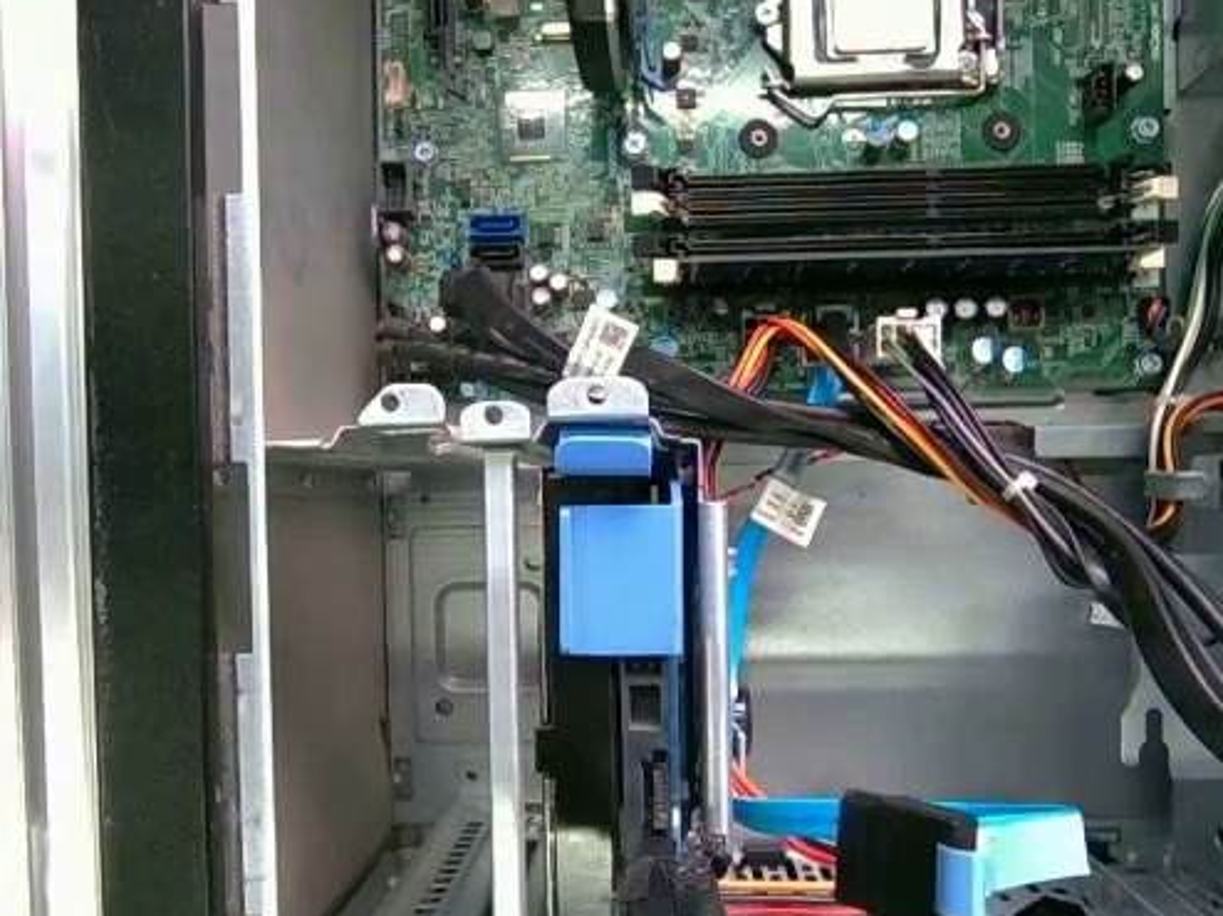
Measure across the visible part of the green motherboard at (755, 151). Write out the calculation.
True size: about 24.4 cm
Opposite edges: (382, 151), (1167, 151)
Apparent size = 1167 - 382 = 785 px
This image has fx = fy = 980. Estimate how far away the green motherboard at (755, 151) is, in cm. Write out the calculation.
Distance from the camera = focal length * true size / apparent size = 980 * 24.4 / 785 = 30.5 cm
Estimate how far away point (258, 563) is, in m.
0.163
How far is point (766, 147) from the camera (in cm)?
30.3
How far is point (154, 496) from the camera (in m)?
0.156
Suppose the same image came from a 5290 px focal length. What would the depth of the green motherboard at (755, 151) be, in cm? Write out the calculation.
Distance from the camera = focal length * true size / apparent size = 5290 * 24.4 / 785 = 164.4 cm
